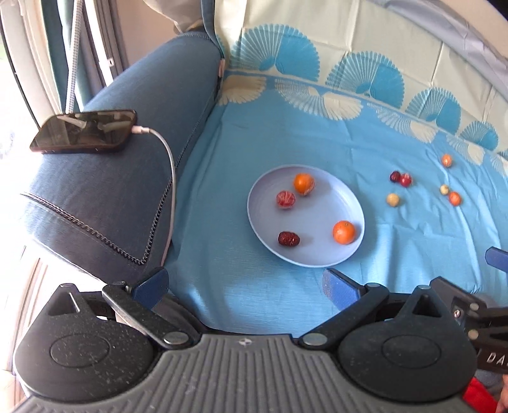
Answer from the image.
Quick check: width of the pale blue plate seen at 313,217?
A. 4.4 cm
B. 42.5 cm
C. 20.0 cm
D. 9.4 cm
C.
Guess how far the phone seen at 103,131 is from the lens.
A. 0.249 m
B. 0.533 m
A.
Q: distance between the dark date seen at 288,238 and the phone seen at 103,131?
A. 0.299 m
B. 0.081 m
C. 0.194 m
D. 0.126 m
A.
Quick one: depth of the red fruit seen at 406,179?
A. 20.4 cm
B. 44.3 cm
B.
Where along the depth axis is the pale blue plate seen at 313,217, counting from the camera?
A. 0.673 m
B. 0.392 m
B.
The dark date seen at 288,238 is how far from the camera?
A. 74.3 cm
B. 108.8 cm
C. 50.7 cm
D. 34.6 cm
D.
